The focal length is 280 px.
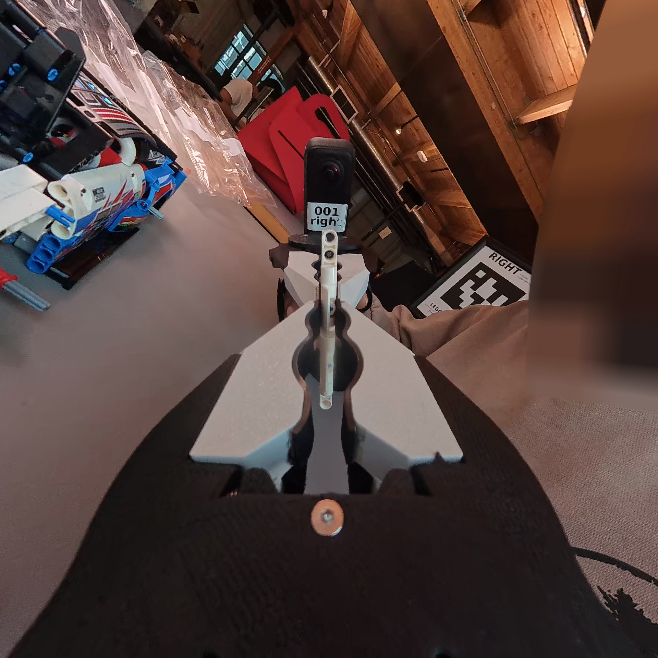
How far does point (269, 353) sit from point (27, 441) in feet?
0.29

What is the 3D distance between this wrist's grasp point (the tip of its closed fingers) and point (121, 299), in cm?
12.7

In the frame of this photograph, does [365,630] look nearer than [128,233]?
Yes

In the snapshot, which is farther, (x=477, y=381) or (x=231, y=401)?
(x=477, y=381)

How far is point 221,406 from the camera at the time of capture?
76 millimetres

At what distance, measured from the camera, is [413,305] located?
2.817 feet

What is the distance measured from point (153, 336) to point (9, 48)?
0.415ft

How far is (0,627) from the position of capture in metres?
0.07

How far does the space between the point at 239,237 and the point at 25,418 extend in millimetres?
380

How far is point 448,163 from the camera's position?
152.22 inches

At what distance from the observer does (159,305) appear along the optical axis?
7.48 inches

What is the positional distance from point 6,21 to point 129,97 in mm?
347

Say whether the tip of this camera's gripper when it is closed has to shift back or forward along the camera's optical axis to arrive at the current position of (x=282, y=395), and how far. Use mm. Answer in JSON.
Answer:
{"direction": "back", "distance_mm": 73}

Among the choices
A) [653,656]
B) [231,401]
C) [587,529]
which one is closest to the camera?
[231,401]

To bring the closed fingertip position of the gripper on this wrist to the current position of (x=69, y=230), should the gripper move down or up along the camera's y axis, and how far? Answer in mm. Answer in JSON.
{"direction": "up", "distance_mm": 32}

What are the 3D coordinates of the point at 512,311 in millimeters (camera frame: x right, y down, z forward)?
(246, -24, 371)

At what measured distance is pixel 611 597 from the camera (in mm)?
167

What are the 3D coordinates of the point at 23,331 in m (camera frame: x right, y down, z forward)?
(-0.128, 0.001, 0.116)

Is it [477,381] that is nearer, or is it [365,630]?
[365,630]

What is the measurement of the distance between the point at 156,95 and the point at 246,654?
0.52 m

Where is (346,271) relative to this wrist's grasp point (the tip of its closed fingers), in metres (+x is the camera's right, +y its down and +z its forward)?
(0.012, -0.027, 0.047)

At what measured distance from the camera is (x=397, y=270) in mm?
1584

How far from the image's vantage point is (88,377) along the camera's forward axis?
0.406 ft

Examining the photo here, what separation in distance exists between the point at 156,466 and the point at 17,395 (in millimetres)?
85

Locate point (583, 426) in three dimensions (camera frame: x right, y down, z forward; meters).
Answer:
(0.214, 0.083, 0.233)

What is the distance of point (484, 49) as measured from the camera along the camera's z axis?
3035 mm

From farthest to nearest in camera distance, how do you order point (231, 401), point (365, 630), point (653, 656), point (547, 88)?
point (547, 88)
point (653, 656)
point (231, 401)
point (365, 630)
